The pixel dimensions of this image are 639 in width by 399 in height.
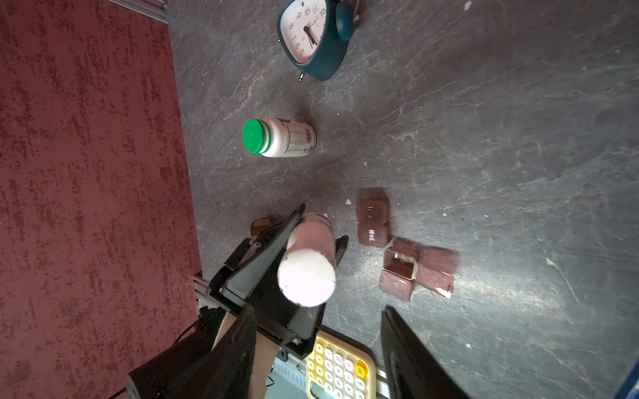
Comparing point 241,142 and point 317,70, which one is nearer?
point 317,70

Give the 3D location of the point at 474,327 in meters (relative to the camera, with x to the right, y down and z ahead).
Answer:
(0.182, 0.144, 0.259)

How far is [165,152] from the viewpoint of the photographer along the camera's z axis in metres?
0.647

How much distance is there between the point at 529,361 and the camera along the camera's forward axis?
23.2 centimetres

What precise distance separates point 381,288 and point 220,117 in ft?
1.506

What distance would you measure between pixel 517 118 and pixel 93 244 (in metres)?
0.805

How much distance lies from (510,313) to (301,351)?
0.223 metres

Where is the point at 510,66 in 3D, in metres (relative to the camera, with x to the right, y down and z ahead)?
(0.183, -0.113, 0.211)

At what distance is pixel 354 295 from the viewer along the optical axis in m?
0.352

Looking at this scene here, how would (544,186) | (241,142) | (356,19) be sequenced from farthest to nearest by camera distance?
(241,142) > (356,19) > (544,186)

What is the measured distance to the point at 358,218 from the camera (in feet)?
0.997

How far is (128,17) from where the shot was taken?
0.577 metres

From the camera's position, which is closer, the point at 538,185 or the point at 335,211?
the point at 538,185

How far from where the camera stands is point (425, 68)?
25.3 centimetres

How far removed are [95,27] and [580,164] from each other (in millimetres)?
892

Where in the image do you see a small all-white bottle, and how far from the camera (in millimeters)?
[307, 273], 119 millimeters

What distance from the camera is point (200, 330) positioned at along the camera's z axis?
22.2 centimetres

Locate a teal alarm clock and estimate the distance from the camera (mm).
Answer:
[315,35], 279 mm

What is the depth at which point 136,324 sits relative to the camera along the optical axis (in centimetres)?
59.8

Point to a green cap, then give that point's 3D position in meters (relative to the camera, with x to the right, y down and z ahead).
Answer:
[254, 136], at (-0.077, -0.067, 0.280)
